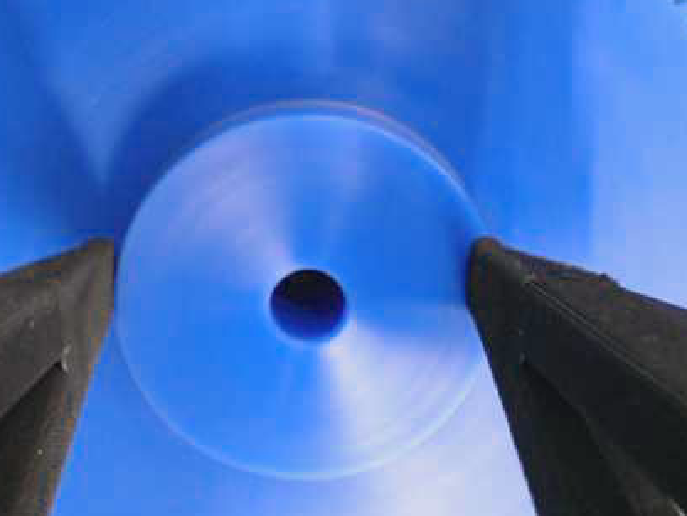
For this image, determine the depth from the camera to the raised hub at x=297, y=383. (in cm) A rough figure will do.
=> Roughly 15 centimeters.
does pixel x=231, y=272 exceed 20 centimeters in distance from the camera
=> No.
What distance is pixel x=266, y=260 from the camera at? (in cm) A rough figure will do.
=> It's 15 centimeters away.
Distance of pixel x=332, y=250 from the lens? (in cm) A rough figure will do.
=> Approximately 15 centimeters.
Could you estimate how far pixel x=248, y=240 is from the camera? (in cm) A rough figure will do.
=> That's 15 centimeters.
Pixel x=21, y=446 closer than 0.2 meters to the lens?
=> Yes.
